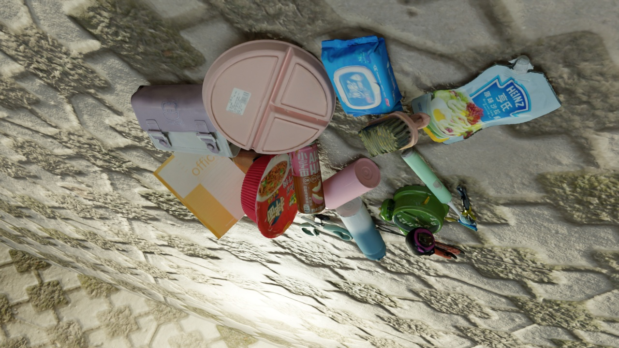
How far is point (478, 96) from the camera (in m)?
0.64
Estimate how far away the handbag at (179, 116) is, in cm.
88.2
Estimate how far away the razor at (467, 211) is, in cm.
89.1
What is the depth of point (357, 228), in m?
1.03
